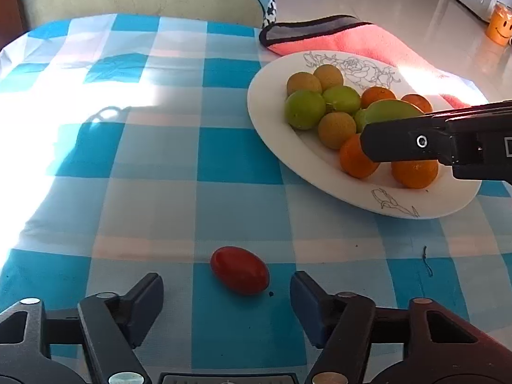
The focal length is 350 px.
Q: How much is the width of the red fruit seen at column 242, row 272? In cm, please.
A: about 2.1 centimetres
Q: What's your best estimate of how long the red fruit seen at column 242, row 272 is? In cm, please.
A: about 3.2 centimetres
Q: what is distance of the white plate seen at column 299, row 150 to the camera
In cm, please.
A: about 23.1 centimetres
